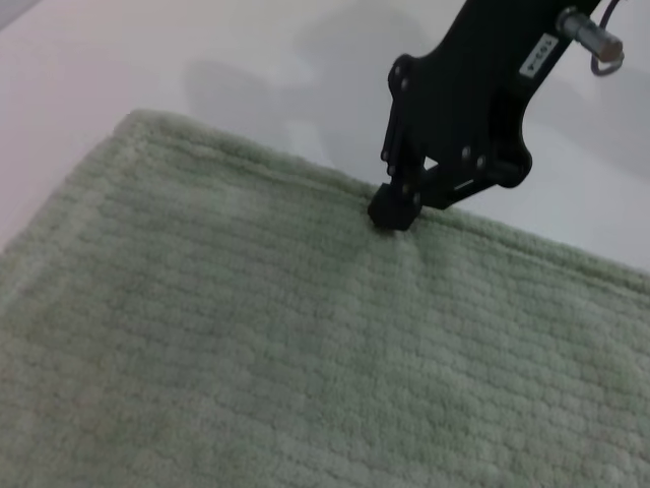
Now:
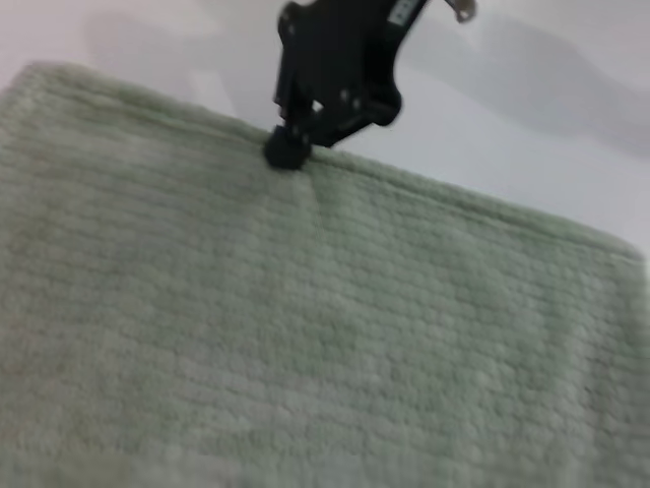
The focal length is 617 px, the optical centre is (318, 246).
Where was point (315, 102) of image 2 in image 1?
[427, 159]
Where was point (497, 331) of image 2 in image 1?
[630, 419]
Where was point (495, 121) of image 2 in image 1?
[612, 175]
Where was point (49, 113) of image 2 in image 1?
[150, 163]
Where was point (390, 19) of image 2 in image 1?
[521, 72]
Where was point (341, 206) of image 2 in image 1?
[448, 267]
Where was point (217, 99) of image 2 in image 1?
[316, 149]
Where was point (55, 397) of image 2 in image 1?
[147, 470]
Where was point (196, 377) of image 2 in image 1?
[295, 456]
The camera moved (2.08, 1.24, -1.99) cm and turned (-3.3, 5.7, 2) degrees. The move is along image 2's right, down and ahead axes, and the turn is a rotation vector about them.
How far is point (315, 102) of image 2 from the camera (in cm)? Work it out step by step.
Same point in image 1: (427, 159)
Lens distortion: small
With the camera's turn undone = (427, 159) rotated by (3.3, -5.7, -2) degrees = (362, 121)
Parallax in x = 362 - 315 = 47 px
Pixels from centre = 362 - 318 = 44 px
Depth = (focal length * move right - pixels from centre * move ahead) / parallax = (617 * 2.08 - 44 * (-1.99)) / 47 = (1283.36 - (-87.56)) / 47 = 1370.92 / 47 = 29.2 cm
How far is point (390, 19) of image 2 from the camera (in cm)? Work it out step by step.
Same point in image 1: (521, 72)
Lens distortion: small
With the camera's turn undone = (521, 72) rotated by (3.3, -5.7, -2) degrees = (451, 32)
Parallax in x = 451 - 390 = 61 px
Pixels from centre = 451 - 318 = 133 px
Depth = (focal length * move right - pixels from centre * move ahead) / parallax = (617 * 2.08 - 133 * (-1.99)) / 61 = (1283.36 - (-264.67)) / 61 = 1548.03 / 61 = 25.4 cm
